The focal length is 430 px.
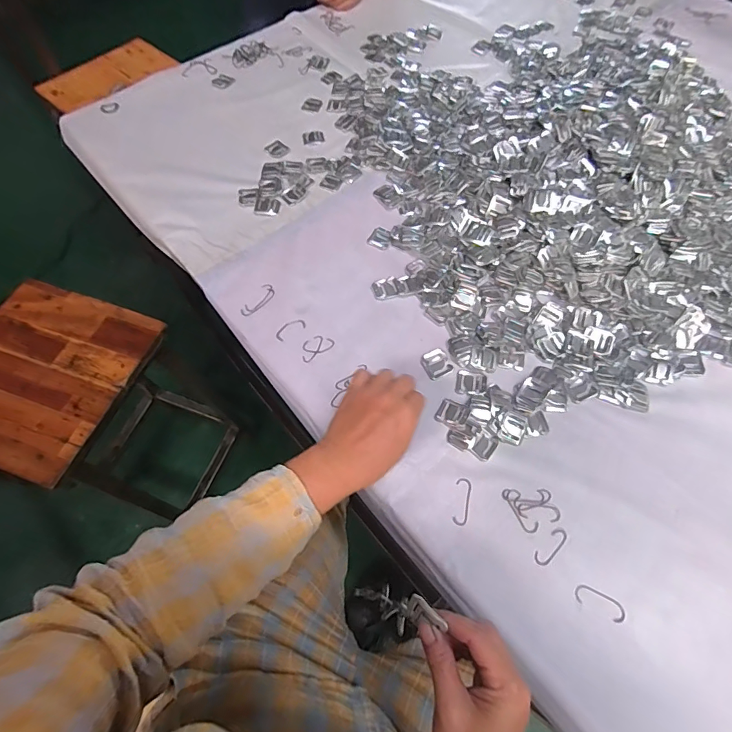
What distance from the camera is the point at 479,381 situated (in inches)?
19.97

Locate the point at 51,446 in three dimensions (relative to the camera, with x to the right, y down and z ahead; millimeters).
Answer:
(-468, 121, 648)

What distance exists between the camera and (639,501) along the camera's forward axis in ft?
1.47

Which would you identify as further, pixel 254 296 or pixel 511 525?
pixel 254 296

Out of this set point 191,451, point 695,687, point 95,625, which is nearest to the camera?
point 95,625

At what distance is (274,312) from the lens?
56.1 cm

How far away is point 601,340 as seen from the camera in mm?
517

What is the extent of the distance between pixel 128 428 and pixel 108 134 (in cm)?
74.0

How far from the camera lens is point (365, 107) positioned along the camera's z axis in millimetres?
726

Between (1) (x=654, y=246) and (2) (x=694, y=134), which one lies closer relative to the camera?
(1) (x=654, y=246)

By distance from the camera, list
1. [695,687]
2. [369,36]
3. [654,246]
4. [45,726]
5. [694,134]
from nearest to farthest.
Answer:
1. [45,726]
2. [695,687]
3. [654,246]
4. [694,134]
5. [369,36]

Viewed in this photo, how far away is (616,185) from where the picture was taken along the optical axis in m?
0.56

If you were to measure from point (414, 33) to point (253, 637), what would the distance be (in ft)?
3.35

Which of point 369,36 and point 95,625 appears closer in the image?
point 95,625

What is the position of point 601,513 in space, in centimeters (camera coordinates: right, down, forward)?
(24.4, 15.4, 44.1)

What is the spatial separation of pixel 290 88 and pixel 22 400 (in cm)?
68.4

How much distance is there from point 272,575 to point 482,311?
38.4 cm

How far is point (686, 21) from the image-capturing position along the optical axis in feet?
2.76

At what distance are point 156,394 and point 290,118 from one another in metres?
0.82

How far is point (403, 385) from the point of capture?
42.0cm

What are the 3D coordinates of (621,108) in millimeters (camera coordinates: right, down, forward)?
(368, -370, 618)

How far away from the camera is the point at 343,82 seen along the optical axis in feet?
2.52

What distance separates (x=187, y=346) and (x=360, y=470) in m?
1.03
